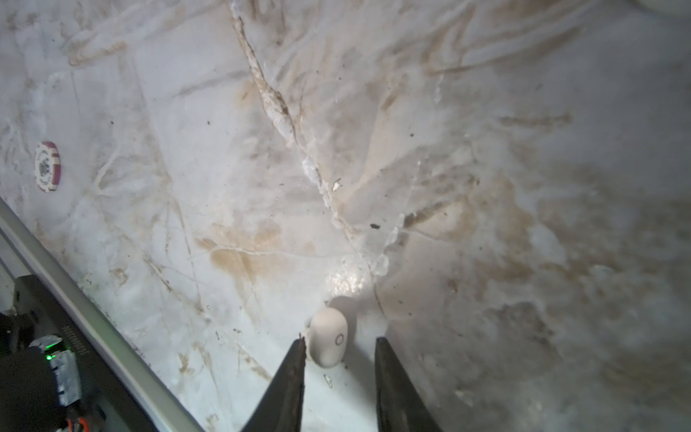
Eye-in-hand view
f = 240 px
If you measured from the camera, would point column 180, row 214 or point column 563, row 188 be closer?
point column 563, row 188

What's the length of the vector from point column 211, row 253 to point column 180, row 214 (mm)?
about 32 mm

Find the difference in distance from the camera, point column 211, row 253 versus point column 337, row 188. Measure in mm.
about 31 mm

depth from camera for point column 377, row 148
Measure in mm.
about 96 mm

Is point column 573, row 370 at less than 30 mm from the camera?
no

